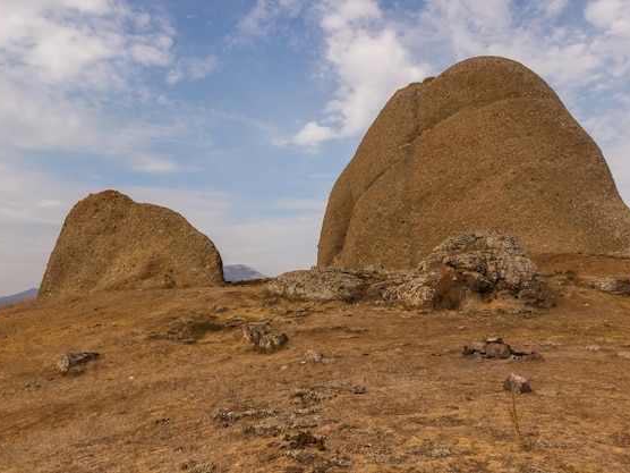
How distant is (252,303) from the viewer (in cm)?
2273

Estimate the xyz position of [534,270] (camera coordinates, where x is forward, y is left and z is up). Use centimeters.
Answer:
(2035, -955, -148)

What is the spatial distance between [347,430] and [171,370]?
852 centimetres

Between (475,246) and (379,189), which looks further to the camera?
(379,189)

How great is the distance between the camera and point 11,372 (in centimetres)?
1671

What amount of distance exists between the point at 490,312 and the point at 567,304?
13.3ft

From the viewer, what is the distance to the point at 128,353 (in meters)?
17.1

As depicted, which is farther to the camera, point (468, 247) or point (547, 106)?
point (547, 106)

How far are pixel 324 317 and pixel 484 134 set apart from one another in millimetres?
27696

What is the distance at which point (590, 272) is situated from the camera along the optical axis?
2851 centimetres

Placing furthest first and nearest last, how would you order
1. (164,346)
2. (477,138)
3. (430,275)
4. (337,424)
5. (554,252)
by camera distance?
(477,138) > (554,252) > (430,275) > (164,346) > (337,424)

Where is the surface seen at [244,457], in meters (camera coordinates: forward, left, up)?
(6.85, 1.02, -3.20)

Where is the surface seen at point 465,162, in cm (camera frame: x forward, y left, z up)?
(3951, -1266, 620)

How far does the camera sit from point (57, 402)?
13.0 meters

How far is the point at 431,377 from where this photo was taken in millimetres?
10996

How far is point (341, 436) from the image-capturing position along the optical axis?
24.0 feet

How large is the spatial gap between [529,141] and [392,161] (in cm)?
1191

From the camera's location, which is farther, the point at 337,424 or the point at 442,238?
the point at 442,238

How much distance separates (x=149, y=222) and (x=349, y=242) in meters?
18.4

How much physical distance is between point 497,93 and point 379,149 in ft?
38.8

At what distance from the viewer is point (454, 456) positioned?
629cm

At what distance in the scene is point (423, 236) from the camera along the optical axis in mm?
38989

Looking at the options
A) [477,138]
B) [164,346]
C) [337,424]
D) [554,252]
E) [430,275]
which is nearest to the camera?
[337,424]
